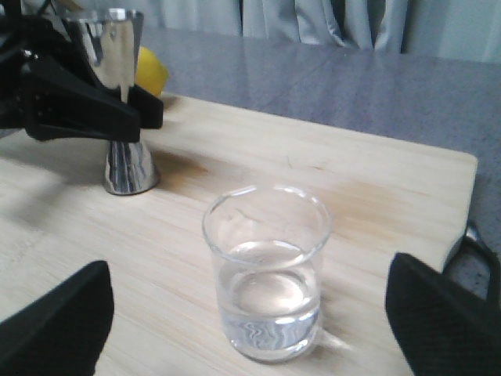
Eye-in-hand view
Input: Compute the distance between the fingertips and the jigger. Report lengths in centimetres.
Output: ~17.3 centimetres.
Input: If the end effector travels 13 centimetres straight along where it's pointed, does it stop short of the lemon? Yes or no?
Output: Yes.
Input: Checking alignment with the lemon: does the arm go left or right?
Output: Left.
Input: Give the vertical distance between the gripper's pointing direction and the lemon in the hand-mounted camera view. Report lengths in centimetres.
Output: 3.6 centimetres up.
